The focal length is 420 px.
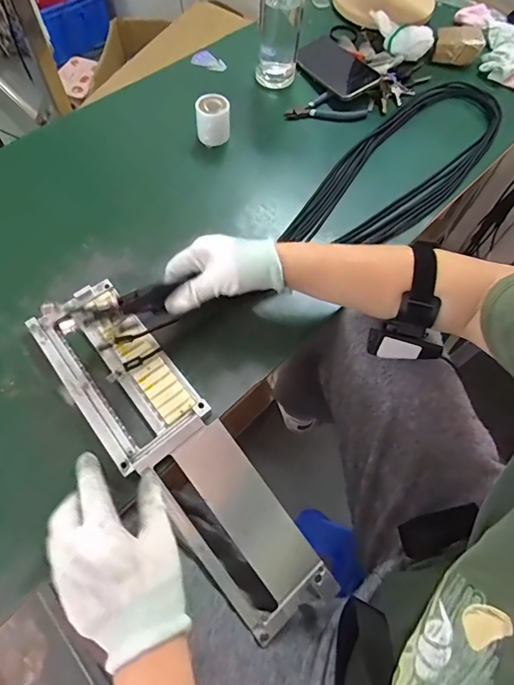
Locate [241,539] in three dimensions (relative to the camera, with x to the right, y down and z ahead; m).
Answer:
(-0.016, 0.185, 0.416)

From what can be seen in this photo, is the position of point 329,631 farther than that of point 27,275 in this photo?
No

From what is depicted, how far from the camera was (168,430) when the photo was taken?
417 millimetres

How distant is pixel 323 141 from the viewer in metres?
0.63

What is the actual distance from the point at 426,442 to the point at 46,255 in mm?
564

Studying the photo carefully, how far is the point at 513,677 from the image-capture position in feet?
0.78

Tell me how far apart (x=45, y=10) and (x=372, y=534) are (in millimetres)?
2207

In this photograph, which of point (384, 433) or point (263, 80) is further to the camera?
point (263, 80)

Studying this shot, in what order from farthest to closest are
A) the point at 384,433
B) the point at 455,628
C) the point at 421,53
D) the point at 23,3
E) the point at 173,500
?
the point at 23,3 > the point at 421,53 > the point at 384,433 > the point at 173,500 > the point at 455,628

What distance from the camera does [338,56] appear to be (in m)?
0.79

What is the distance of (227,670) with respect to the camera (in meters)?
0.38

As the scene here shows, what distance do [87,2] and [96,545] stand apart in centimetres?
206.9

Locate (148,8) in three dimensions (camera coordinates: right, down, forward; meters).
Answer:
(-0.431, -1.326, 1.534)

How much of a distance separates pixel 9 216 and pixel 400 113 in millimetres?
616

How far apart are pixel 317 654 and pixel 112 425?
0.948ft

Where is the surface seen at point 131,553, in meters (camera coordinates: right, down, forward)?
(-0.094, 0.155, 0.326)

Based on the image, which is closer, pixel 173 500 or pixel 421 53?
pixel 173 500

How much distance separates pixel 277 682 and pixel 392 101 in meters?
0.76

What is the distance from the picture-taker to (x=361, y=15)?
2.339 feet

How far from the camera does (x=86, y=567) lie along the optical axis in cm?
31.4

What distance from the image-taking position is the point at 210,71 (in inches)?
25.59

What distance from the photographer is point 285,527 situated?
0.43 metres

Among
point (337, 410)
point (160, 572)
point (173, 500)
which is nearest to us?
point (160, 572)
